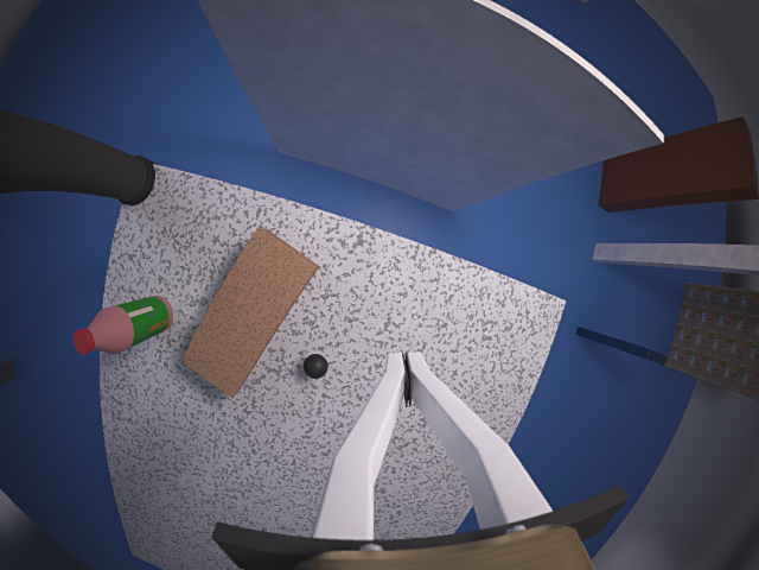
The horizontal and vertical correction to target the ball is 103 millimetres left and 153 millimetres down.
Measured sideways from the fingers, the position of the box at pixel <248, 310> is 186 millimetres left.
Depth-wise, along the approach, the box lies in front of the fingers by 222 millimetres.
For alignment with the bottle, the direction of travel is left.
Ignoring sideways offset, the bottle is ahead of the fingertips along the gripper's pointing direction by 137 millimetres.
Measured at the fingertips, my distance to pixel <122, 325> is 373 millimetres.
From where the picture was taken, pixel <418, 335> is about 493 millimetres away.
